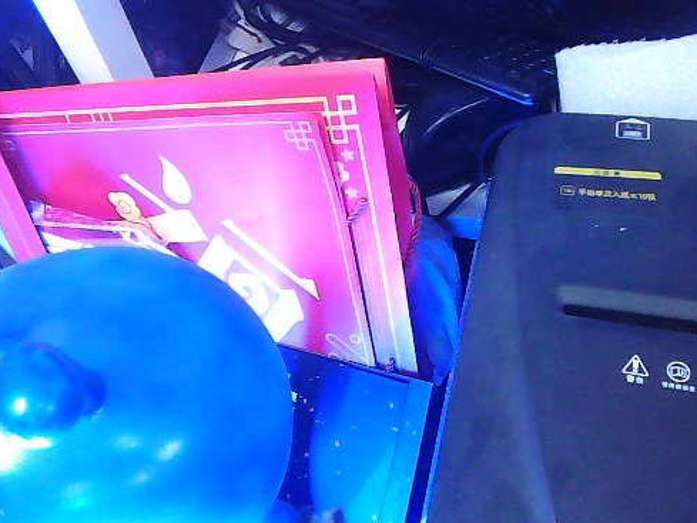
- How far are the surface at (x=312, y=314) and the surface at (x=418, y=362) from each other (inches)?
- Approximately 4.1 in
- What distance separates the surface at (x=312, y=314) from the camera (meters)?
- Approximately 0.551 m
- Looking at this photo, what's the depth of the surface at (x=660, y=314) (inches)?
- Approximately 14.1 in
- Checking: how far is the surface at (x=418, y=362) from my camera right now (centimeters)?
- Approximately 57.4 cm
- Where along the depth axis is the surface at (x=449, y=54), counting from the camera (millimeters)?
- Approximately 630 mm
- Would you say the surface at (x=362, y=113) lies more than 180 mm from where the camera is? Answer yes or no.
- Yes
